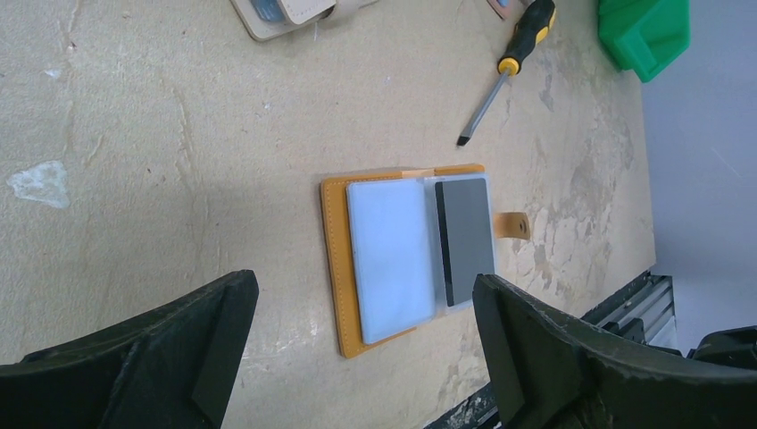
Looking at this photo, is the pale blue card near [393, 259] or the grey card near [464, 239] farther from where the picture was taken?
the grey card
Measure how far the pale blue card near [393, 259] and the grey card near [464, 239] are from each other. Report lengths in m.
0.065 m
what length is the grey card near [464, 239]
Report lengths in m.
0.084 m
